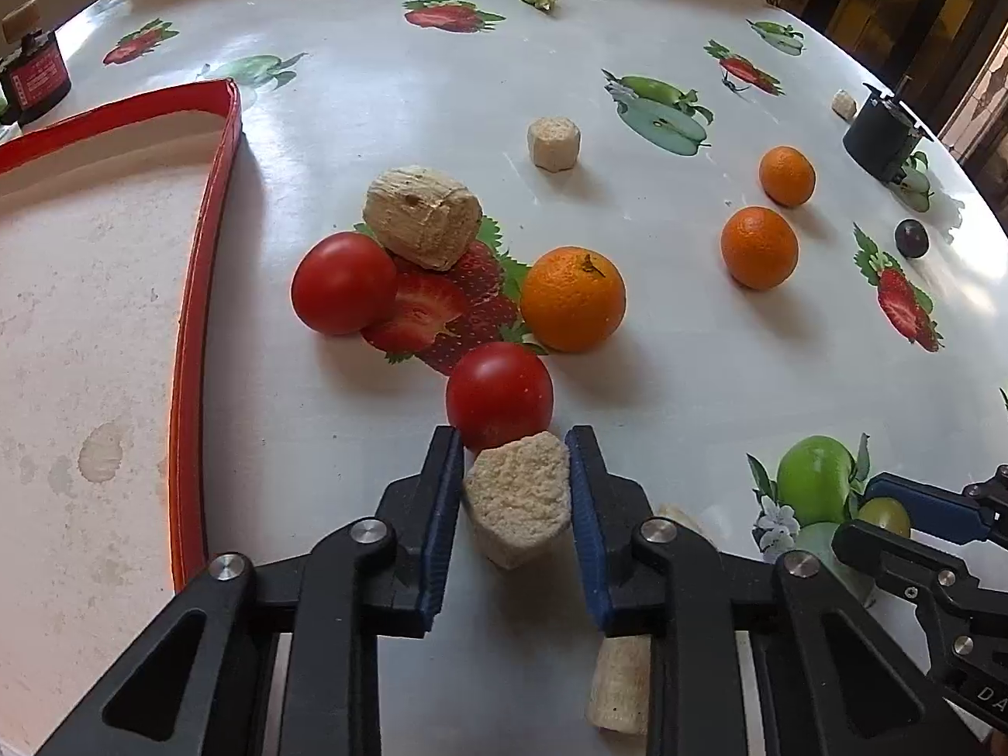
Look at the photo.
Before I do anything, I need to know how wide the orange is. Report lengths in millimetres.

The real-world width of the orange is close to 34 millimetres.

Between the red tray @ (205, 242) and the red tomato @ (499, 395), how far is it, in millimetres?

Taking depth into account, the red tomato and the red tray are 112 millimetres apart.

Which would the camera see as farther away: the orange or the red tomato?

Between the orange and the red tomato, the object deeper in the scene is the orange.

